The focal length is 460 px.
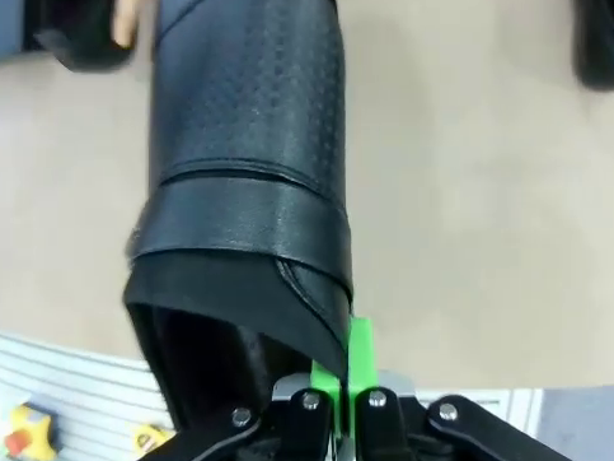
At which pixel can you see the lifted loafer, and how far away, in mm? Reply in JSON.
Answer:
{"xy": [249, 130], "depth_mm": 122}

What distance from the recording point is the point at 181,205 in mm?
118

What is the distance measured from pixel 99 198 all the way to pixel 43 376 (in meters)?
0.41

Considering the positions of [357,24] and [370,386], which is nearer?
[370,386]

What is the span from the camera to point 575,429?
124.3 centimetres

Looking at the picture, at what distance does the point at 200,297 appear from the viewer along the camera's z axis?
0.11 meters

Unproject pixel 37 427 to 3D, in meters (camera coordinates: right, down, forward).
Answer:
(-0.448, 0.324, 0.620)

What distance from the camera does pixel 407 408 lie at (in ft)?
0.35

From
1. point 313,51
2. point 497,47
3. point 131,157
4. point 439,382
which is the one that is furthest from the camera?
point 131,157

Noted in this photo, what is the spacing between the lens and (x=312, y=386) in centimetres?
11.1

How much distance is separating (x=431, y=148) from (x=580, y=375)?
282 mm

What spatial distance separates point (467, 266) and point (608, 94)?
8.96 inches

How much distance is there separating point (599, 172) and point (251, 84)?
1.295 ft

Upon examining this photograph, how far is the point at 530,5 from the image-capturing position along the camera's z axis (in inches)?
14.91

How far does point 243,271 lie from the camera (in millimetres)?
109

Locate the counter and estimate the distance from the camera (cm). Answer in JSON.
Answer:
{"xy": [478, 194], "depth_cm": 40.5}

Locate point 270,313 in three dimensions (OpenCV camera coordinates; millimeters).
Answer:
(-9, 20, 108)

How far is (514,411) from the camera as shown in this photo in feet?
1.78

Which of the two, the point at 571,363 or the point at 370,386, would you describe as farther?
the point at 571,363
